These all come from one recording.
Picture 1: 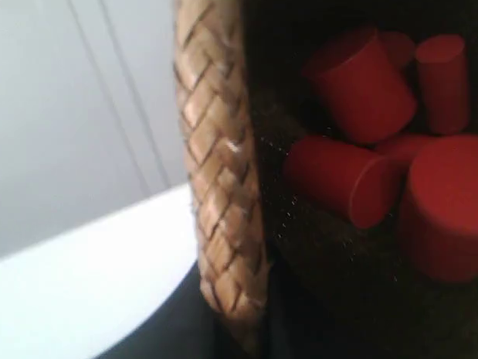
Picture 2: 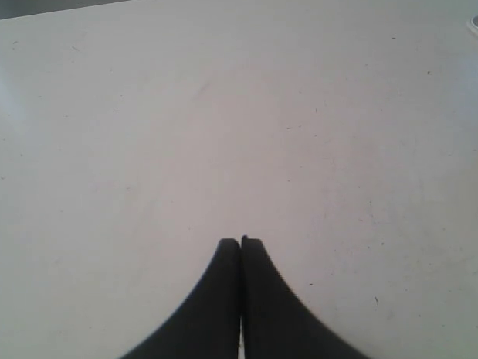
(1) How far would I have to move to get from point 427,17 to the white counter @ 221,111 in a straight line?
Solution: Approximately 32.1 cm.
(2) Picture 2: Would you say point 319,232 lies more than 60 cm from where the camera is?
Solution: Nope.
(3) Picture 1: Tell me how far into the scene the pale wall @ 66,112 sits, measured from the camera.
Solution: Approximately 62.8 cm.
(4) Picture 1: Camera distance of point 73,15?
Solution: Approximately 57.7 cm.
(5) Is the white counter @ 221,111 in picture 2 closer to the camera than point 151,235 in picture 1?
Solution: Yep.
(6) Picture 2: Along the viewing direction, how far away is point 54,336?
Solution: Approximately 22.8 cm.
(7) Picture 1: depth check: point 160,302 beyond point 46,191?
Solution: Nope.
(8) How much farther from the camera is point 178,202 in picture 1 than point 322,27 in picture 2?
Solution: 27.2 cm.
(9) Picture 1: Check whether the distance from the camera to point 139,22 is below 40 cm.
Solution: Nope.
